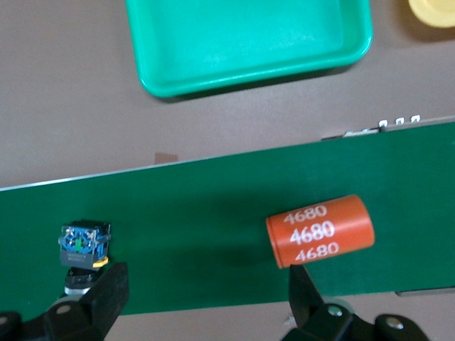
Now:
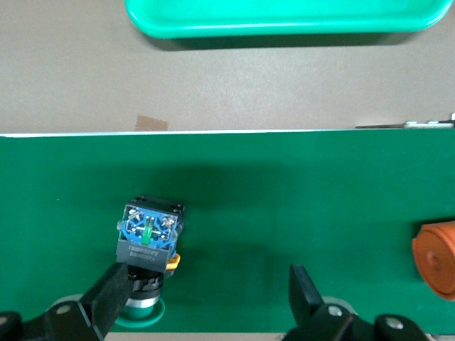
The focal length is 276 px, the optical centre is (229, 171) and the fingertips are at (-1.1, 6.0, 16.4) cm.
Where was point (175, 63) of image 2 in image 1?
[178, 111]
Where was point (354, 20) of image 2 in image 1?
[301, 63]
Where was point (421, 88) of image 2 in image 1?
[365, 103]
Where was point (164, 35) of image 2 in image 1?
[167, 94]
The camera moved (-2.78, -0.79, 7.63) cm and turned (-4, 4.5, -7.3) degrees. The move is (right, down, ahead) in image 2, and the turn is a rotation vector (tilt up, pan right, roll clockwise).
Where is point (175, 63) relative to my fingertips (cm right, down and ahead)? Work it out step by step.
Same point in image 1: (178, 111)
Lens distortion: small
Without the rotation = (178, 111) rotated by (4, -4.5, 7.3) degrees = (164, 82)
Shift in y = 82 - 63 = 19 px
Pixels from centre = 82 - 171 = -89 px
Depth = (focal length * move down - pixels from centre * move ahead) / shift = (276 * (-0.79) - (-89) * 7.63) / 19 = (-218.04 - (-679.07)) / 19 = 461.03 / 19 = 24.3 cm
Right of the camera = (x - centre x) * depth / focal length = (175 - 229) * 24.3 / 276 = -4.8 cm
Down from the camera = (y - centre y) * depth / focal length = (63 - 171) * 24.3 / 276 = -9.5 cm
From the fingertips = (right, down, depth) - fingertips = (-4.8, -9.5, 24.3) - (-1.1, 6.0, 16.4) = (-3.7, -15.5, 7.9) cm
Would closing now pinch that exact spot? no
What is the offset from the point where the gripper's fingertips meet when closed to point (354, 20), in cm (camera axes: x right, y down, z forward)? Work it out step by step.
Same point in image 1: (301, 63)
Lens distortion: small
Without the rotation = (301, 63) rotated by (4, -4.5, 7.3) degrees = (294, 51)
Shift in x = 294 - 354 = -60 px
Pixels from centre = 294 - 229 = 65 px
Depth = (focal length * move right - pixels from centre * move ahead) / shift = (276 * (-2.78) - 65 * 7.63) / (-60) = (-767.28 - 495.95) / (-60) = -1263.23 / (-60) = 21.1 cm
Right of the camera ≈ 9.6 cm
Down from the camera ≈ -11.8 cm
From the fingertips = (right, down, depth) - fingertips = (9.6, -11.8, 21.1) - (-1.1, 6.0, 16.4) = (10.7, -17.8, 4.7) cm
Would closing now pinch that exact spot? no
